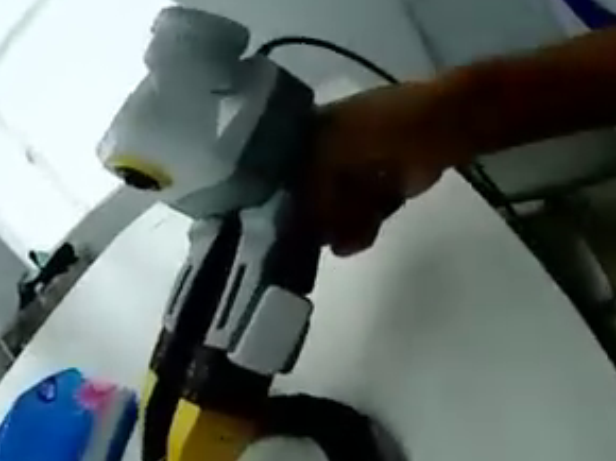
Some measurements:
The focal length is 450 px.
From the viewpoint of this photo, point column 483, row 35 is 1.241 m away.
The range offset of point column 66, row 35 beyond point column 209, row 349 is 1.869 m.
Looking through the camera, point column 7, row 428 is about 0.224 m away.
